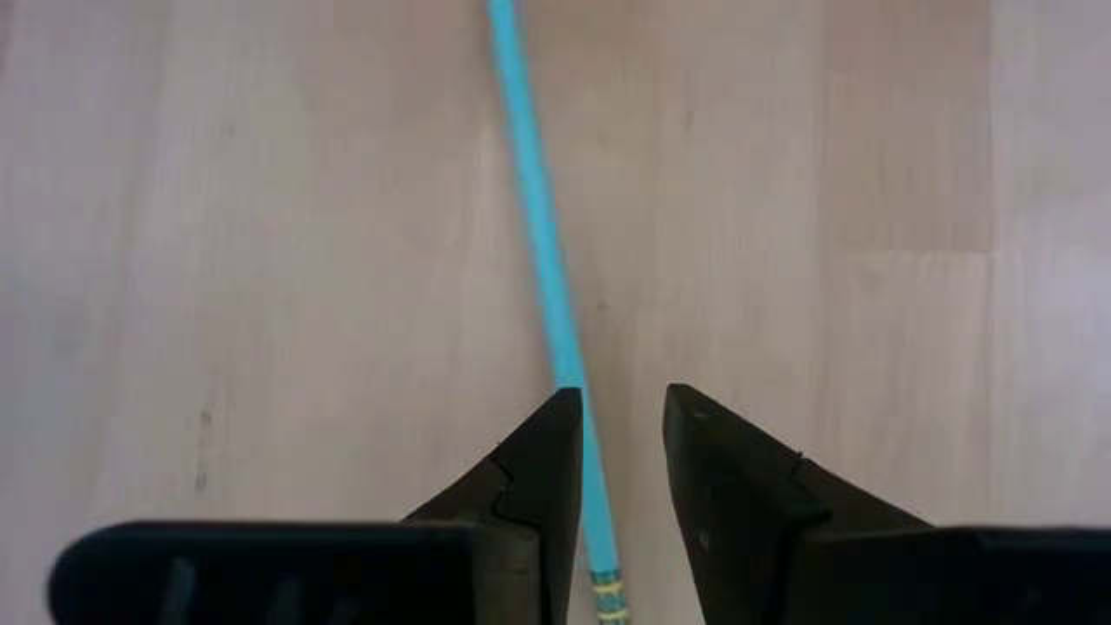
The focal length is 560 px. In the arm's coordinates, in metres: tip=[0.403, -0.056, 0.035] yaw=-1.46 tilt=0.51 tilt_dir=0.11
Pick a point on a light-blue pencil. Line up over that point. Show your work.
Light-blue pencil: pixel (568, 372)
Spot straight below the gripper: (599, 415)
Gap right in the image ≈ -0.009 m
Gap up in the image ≈ 0.011 m
Image right, in the arm's axes = (cos(yaw), sin(yaw)) = (cos(-1.46), sin(-1.46)) = (0.111, -0.994)
Image up, in the arm's axes = (-sin(yaw), cos(yaw)) = (0.994, 0.111)
Move = gap right * image right + gap up * image up = -0.009 * (0.111, -0.994) + 0.011 * (0.994, 0.111) = (0.010, 0.010) m
New position = tip + move = (0.403, -0.056) + (0.010, 0.010) = (0.413, -0.046) m
Distance to move = sqrt(0.010^2 + 0.010^2) = 0.014 m
Lined up before the move (within 0.02 m)? 0.014 < 0.02, so yes
